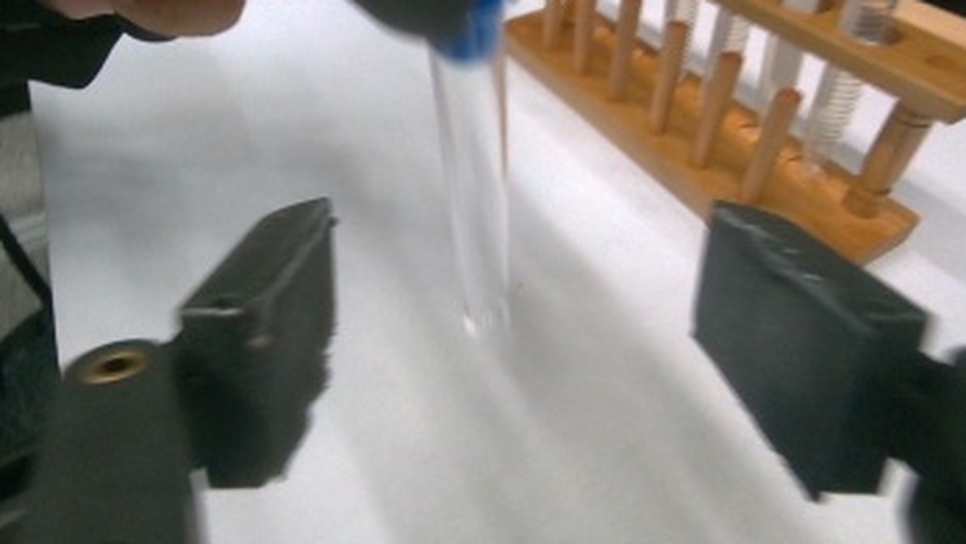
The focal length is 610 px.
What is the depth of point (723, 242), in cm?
9.0
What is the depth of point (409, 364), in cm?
23.1
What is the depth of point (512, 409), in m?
0.22
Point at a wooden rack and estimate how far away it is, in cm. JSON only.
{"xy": [720, 156], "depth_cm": 28.7}
